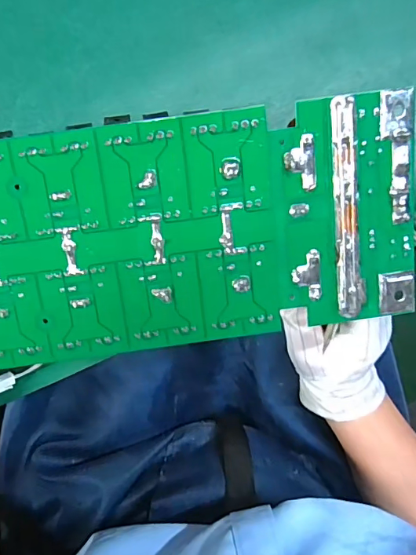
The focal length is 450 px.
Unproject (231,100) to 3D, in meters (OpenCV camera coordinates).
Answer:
(0.016, -0.124, 0.313)

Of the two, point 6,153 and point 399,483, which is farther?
point 399,483

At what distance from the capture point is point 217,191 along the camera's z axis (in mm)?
251

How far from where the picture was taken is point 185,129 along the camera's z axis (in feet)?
0.790

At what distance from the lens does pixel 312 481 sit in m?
0.404

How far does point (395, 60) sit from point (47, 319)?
0.294m

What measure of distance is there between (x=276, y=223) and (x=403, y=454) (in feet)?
0.779

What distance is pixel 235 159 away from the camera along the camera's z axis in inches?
9.75

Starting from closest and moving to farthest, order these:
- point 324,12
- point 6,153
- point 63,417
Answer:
point 6,153
point 324,12
point 63,417

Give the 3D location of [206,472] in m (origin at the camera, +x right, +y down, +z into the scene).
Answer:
(-0.002, 0.165, 0.381)

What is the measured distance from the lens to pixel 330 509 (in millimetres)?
321

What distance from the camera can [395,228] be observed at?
26.9 cm

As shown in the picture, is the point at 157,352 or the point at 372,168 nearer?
the point at 372,168

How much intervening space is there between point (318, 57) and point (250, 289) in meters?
0.175

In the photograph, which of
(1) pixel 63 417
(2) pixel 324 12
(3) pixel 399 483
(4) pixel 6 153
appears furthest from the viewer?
(1) pixel 63 417

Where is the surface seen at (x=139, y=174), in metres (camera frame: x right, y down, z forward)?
(-0.038, -0.057, 0.244)

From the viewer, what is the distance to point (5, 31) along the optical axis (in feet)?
0.948

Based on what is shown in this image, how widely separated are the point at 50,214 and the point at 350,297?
0.592ft

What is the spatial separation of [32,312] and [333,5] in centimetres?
28.7

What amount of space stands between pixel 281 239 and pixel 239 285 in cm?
3.6

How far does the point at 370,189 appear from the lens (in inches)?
10.30

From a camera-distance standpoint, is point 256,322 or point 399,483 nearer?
point 256,322

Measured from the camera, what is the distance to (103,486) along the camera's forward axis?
38.0cm
